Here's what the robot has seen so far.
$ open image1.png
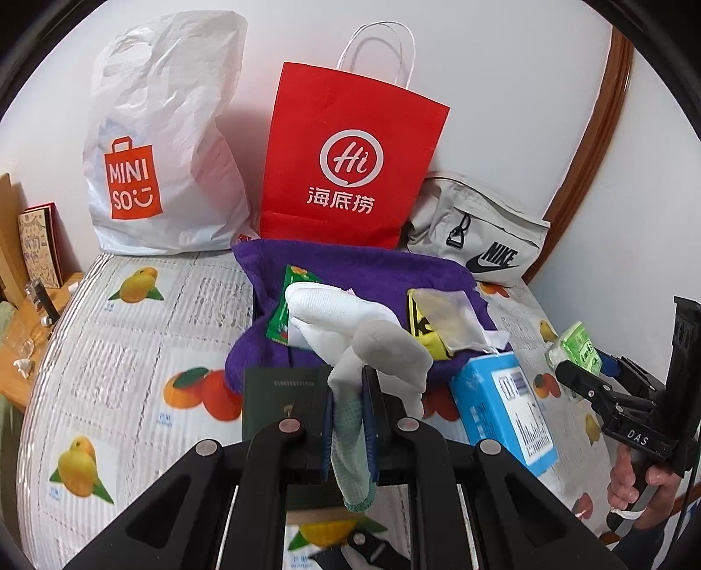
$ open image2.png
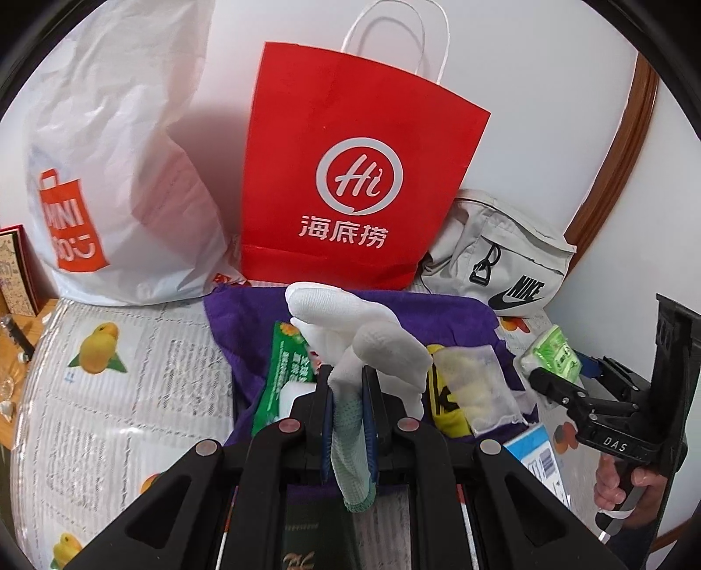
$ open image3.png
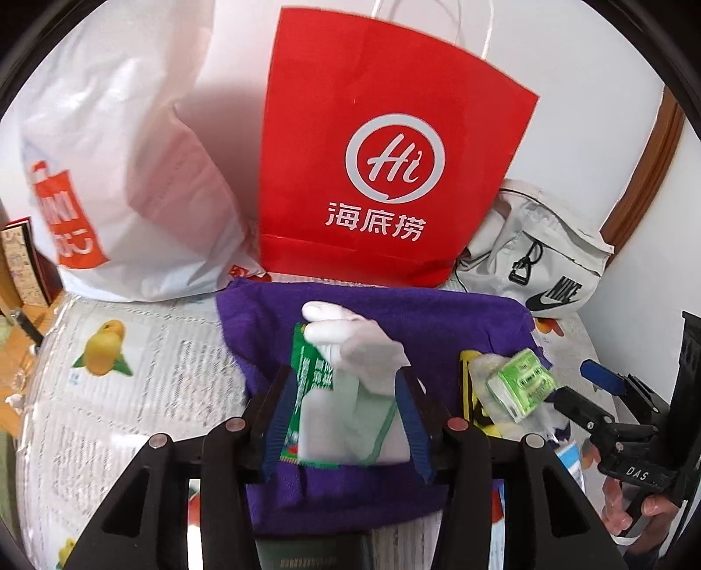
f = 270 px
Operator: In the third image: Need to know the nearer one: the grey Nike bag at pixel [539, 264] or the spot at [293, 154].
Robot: the spot at [293, 154]
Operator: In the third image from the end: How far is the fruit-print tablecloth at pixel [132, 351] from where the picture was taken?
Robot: roughly 8.6 in
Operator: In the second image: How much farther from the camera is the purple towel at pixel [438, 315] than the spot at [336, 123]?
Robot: roughly 6.2 in
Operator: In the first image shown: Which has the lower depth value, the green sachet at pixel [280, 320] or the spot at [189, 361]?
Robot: the spot at [189, 361]
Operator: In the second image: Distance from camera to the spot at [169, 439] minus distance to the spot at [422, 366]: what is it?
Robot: roughly 1.4 in
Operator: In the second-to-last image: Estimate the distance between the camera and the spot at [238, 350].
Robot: roughly 8.5 in
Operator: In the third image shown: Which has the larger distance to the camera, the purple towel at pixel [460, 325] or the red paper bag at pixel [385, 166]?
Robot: the purple towel
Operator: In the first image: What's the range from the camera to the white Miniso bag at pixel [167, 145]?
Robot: roughly 7.7 in
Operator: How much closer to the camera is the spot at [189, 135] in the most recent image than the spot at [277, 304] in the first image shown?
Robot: 5.9 in
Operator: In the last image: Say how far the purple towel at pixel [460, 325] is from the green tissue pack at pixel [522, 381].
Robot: roughly 4.3 in
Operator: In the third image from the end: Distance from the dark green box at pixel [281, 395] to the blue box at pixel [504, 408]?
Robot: roughly 8.7 in
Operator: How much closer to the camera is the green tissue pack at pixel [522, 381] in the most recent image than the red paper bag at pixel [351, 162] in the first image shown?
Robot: 4.5 in
